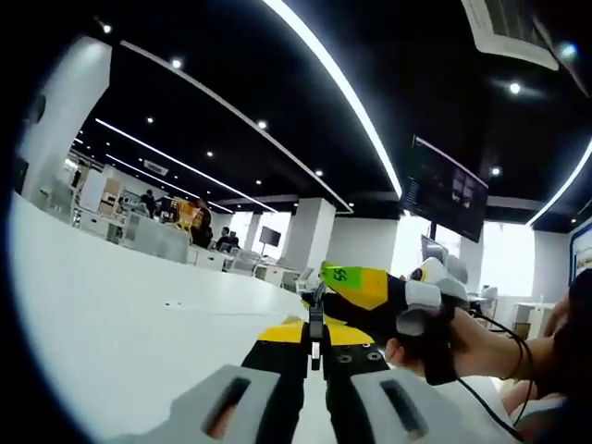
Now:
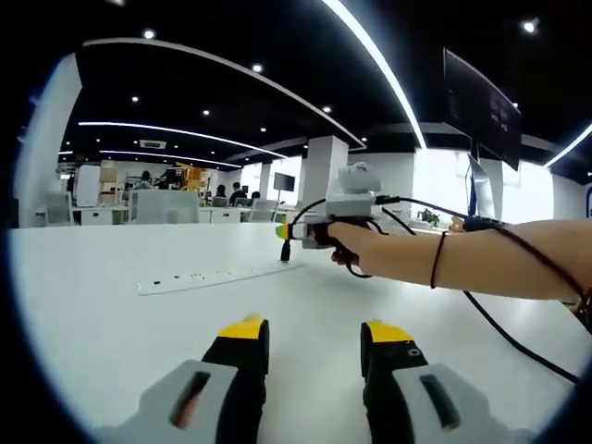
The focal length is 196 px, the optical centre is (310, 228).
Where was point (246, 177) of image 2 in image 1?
[236, 223]
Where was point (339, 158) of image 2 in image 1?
[325, 220]
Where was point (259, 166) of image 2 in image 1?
[250, 214]
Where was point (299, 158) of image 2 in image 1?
[288, 215]
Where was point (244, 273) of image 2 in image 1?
[220, 309]
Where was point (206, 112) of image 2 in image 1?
[210, 153]
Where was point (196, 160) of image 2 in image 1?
[192, 195]
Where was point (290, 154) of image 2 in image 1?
[280, 210]
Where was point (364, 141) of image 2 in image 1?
[351, 206]
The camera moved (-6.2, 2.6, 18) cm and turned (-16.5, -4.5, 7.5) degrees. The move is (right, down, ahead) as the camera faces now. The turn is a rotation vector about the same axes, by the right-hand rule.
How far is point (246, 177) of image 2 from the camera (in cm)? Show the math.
In image 1: (236, 223)
Lens distortion: small
Corrected for the turn = (236, 223) rotated by (16.5, 4.5, -7.5) degrees = (247, 175)
Disparity in y = 175 - 177 = -2 px, too small to triangulate
Depth ≈ 557.4 cm
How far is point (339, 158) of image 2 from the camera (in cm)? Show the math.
In image 1: (325, 220)
Lens distortion: small
Corrected for the turn = (325, 220) rotated by (16.5, 4.5, -7.5) degrees = (337, 158)
Disparity in x = 337 - 339 = -2 px, too small to triangulate
Depth ≈ 421.9 cm
